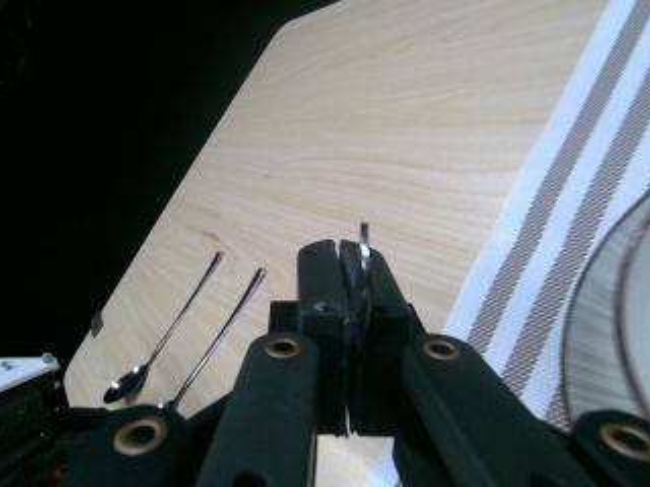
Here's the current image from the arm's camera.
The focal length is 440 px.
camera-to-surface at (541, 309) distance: 20.7 centimeters
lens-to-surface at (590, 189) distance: 22.0 centimeters
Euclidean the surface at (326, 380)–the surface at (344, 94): 38.9 centimeters
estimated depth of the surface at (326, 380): 7.9 centimeters
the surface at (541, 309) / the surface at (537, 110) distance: 12.5 centimeters
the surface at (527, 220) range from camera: 23.4 centimeters
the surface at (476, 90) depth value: 30.9 centimeters
